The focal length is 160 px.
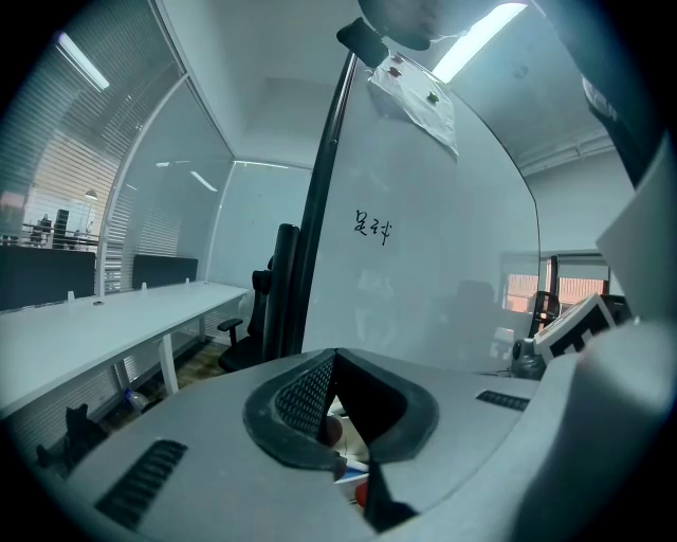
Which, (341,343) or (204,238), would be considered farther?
(204,238)

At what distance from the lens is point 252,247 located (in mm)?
1752

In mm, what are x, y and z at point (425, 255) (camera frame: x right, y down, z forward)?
(123, -22, 202)

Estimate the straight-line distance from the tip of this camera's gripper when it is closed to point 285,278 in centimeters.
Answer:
7.8

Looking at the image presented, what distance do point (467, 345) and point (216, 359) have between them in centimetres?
216.9

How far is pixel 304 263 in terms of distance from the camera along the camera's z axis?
152 millimetres

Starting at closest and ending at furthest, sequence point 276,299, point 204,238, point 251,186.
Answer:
point 276,299, point 204,238, point 251,186

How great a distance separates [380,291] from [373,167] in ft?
0.499

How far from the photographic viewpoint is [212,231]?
1625 millimetres

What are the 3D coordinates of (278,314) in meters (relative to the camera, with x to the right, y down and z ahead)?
(-0.052, 0.040, 0.139)

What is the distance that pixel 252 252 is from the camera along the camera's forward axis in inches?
69.13

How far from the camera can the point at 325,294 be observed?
0.164 meters

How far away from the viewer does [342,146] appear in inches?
6.33

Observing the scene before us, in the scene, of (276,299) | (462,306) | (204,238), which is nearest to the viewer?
(276,299)

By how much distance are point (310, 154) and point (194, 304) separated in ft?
6.612

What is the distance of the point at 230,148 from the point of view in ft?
4.628

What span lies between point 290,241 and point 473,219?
32.3 cm

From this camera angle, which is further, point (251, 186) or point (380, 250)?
point (251, 186)

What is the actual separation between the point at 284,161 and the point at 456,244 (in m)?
2.134

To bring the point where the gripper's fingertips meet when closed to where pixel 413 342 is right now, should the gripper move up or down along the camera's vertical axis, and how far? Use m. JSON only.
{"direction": "down", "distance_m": 0.047}

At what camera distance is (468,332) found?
0.245 m

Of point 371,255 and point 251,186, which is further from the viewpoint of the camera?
point 251,186

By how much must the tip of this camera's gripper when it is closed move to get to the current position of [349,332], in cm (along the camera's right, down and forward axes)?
(0.7, 1.6, 6.4)

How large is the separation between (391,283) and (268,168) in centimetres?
222.5

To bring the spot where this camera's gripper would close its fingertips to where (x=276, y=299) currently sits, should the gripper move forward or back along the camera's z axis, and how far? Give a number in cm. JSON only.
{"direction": "forward", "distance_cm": 2.8}

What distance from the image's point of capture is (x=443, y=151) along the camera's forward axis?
213mm

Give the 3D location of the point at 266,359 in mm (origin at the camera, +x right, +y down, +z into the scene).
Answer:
(-69, 86, 138)
